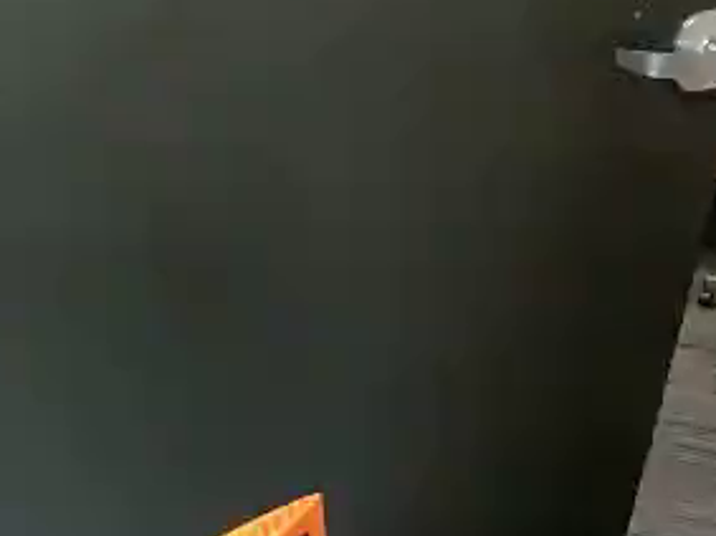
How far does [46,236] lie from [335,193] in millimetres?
253

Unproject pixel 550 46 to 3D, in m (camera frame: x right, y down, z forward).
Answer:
(0.196, -0.226, 0.634)

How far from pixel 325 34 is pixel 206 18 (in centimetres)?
9.3

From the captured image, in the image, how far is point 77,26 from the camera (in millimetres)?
581

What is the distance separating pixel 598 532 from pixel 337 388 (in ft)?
2.00

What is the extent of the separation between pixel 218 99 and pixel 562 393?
559 mm

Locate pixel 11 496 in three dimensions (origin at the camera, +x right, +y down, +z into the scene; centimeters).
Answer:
(-37.0, 25.7, 75.8)

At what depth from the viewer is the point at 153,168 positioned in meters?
0.63

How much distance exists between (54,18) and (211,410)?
0.39 m

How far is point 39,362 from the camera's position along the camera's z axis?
0.70 meters

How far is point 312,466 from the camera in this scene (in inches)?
31.88

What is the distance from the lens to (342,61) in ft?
2.02

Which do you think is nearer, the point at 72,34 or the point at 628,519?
the point at 72,34

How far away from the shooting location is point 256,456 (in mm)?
787

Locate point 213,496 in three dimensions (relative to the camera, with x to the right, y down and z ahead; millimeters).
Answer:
(-178, 289, 803)

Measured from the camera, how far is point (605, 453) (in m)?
0.91

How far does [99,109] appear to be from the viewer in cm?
60.9

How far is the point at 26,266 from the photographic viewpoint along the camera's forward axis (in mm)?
657

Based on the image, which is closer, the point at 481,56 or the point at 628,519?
the point at 481,56

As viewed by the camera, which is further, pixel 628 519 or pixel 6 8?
pixel 628 519

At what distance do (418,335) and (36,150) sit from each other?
0.39 meters
